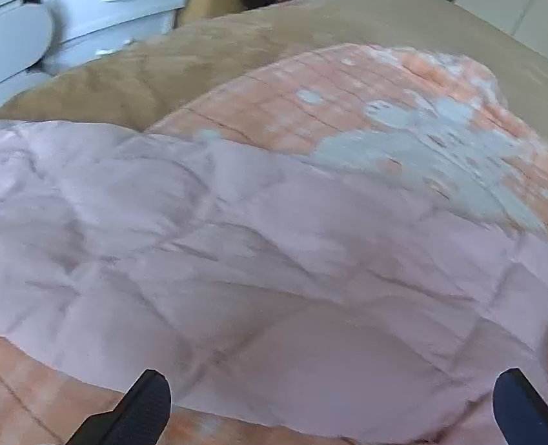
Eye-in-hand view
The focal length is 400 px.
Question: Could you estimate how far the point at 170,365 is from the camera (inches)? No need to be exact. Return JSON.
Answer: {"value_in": 6}

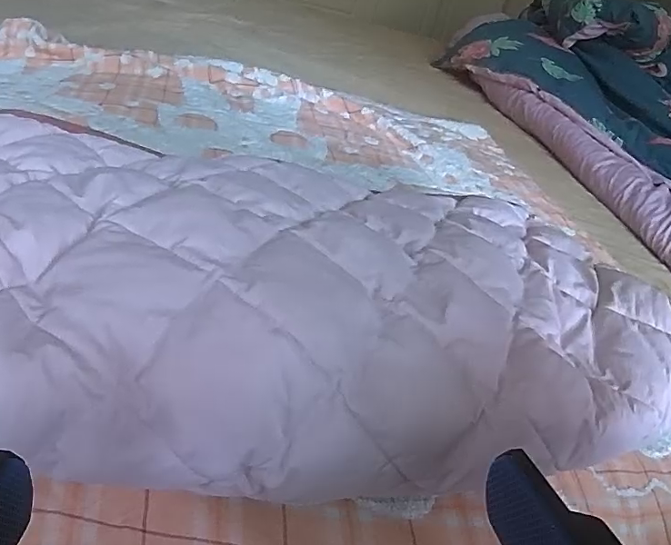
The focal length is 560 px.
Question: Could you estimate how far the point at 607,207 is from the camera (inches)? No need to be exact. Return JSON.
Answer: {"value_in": 38}

